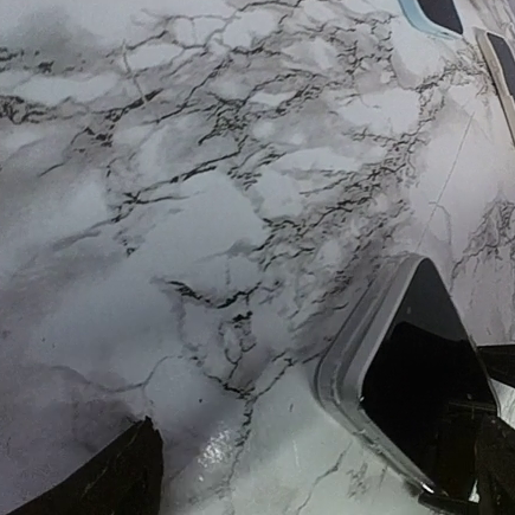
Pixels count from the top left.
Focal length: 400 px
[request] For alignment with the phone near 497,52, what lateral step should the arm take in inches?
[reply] right 6.8 inches
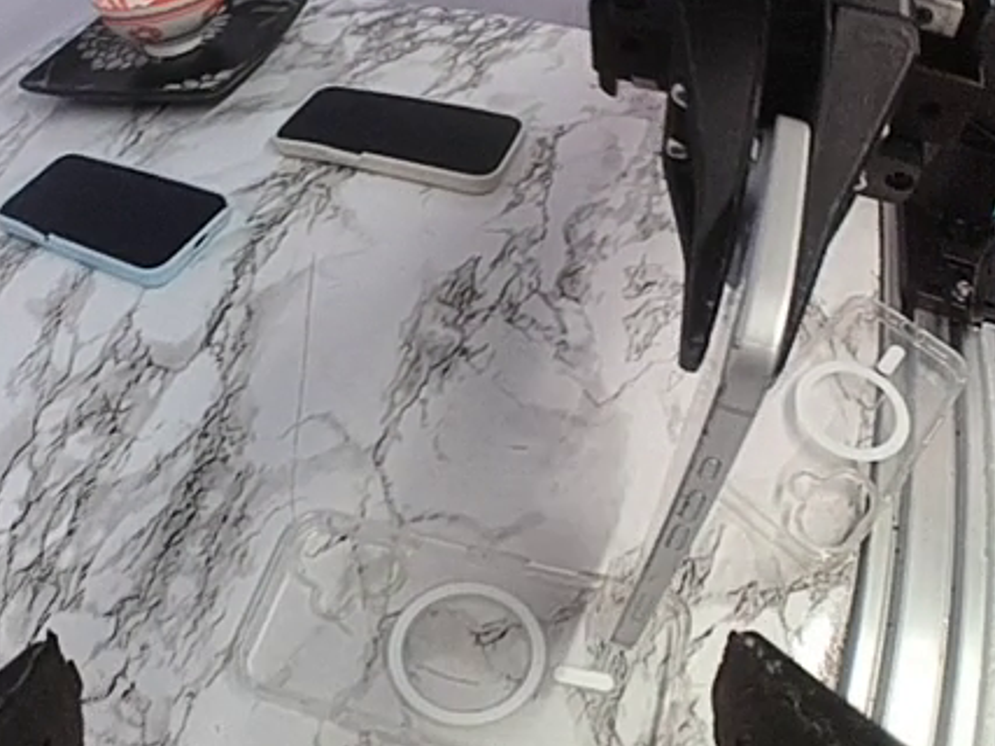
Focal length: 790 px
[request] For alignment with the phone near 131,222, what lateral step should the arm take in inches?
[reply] left 5.9 inches
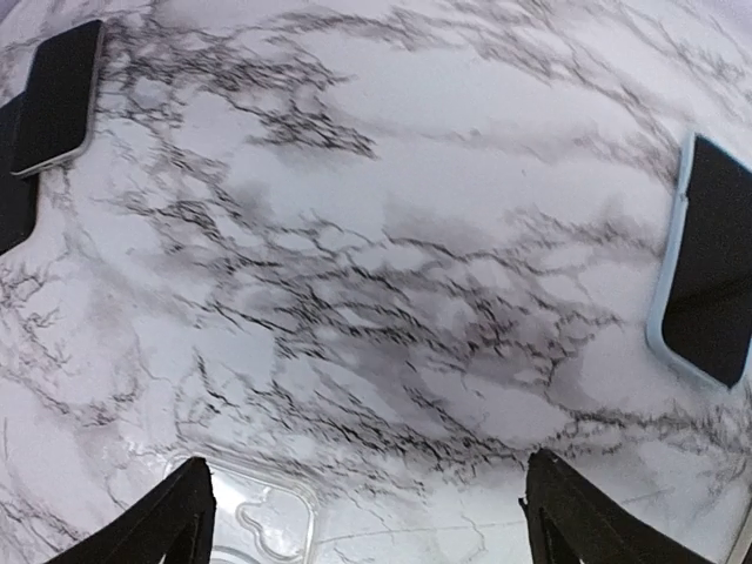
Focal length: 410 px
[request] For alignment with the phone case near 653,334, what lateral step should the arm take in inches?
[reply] right 5.7 inches
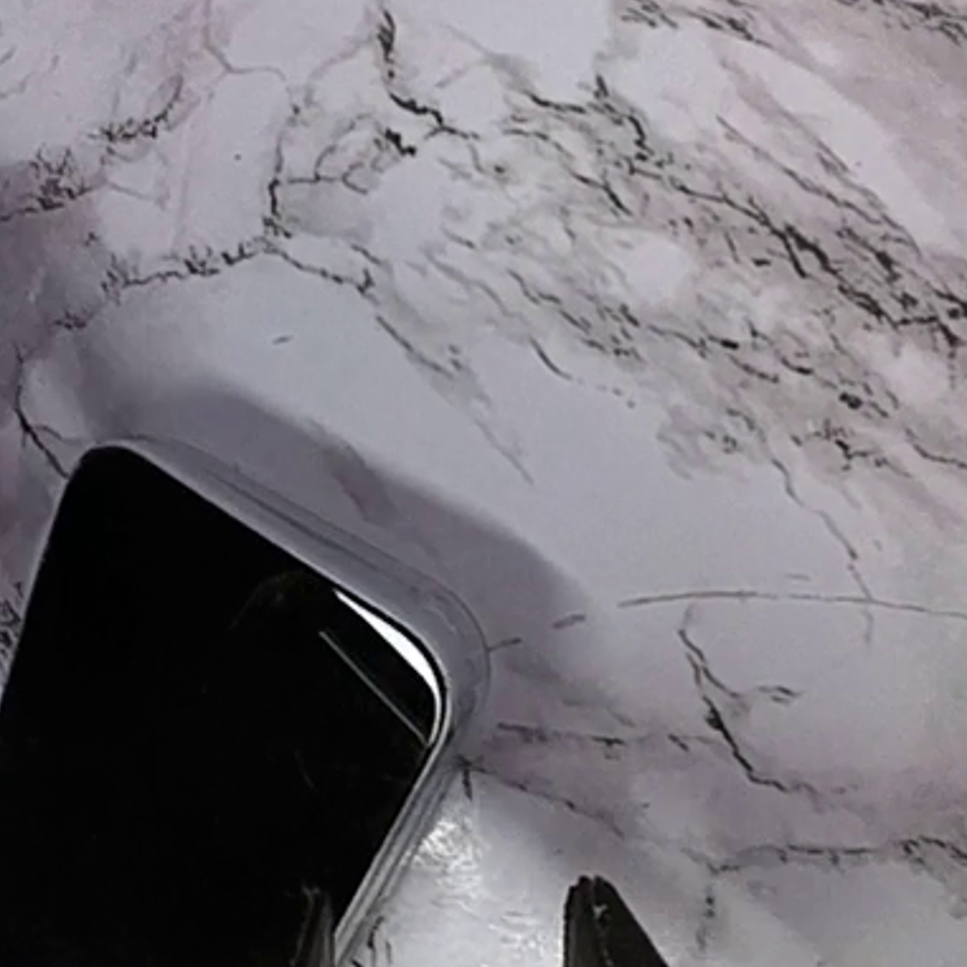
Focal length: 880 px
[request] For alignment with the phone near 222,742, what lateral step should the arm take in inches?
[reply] left 1.3 inches
